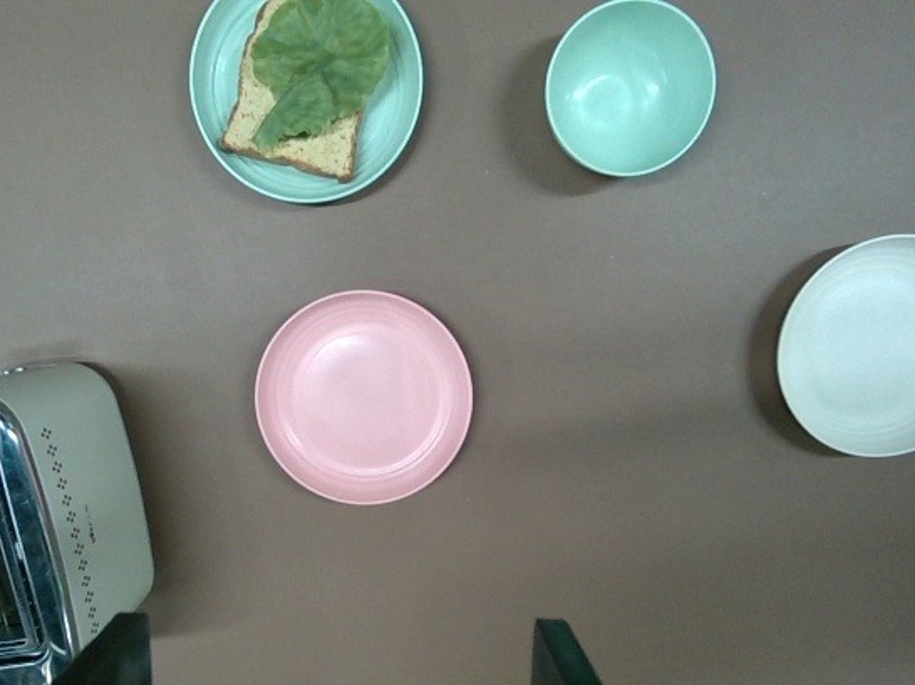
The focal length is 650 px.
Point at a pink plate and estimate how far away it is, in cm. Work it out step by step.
Pixel: (362, 397)
Endpoints: (255, 397), (473, 397)
Span in pixels = 473 - 255 = 218 px
Actual span ≈ 20.1 cm
Depth = focal length · actual span / span in pixels = 650 · 20.1 / 218 = 59.9 cm
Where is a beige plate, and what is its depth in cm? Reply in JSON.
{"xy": [857, 342], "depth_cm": 57.8}
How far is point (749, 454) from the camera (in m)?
0.614
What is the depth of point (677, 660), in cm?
65.3
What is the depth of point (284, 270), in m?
0.596
